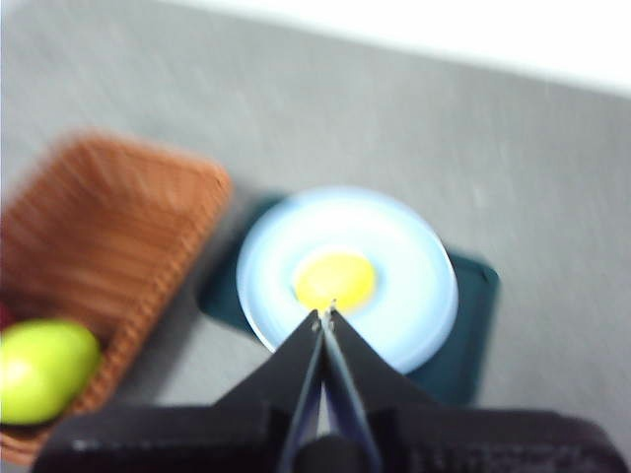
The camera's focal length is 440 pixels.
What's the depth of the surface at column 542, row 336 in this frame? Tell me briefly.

Approximately 41 cm.

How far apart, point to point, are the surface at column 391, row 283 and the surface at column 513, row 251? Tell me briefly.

My estimate is 14 cm.

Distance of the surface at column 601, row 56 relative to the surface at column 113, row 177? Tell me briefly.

It comes to 65 cm.

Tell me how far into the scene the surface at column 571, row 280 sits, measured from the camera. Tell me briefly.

Somewhere near 44 cm.

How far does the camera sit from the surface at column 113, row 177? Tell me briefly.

That's 49 cm.

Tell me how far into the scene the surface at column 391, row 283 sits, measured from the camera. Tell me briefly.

Approximately 43 cm.

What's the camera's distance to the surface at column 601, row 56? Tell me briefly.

About 61 cm.

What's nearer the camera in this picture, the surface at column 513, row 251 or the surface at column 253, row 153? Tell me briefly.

The surface at column 513, row 251 is nearer the lens.

